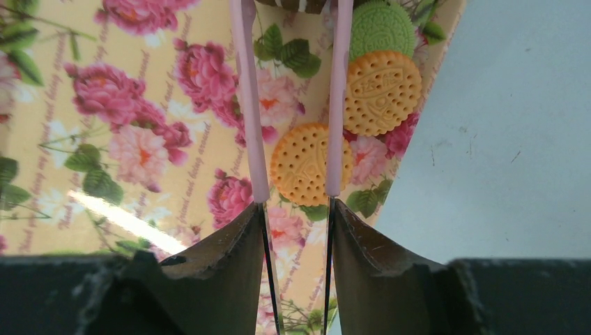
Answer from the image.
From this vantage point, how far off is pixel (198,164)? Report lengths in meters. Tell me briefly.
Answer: It's about 0.168 metres away.
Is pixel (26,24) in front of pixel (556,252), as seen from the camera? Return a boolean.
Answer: true
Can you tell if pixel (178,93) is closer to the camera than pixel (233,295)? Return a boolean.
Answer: false
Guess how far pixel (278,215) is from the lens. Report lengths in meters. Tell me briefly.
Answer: Around 0.186 metres.
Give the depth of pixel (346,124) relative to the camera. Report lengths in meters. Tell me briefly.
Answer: Pixel (346,124) sits about 0.165 metres away.
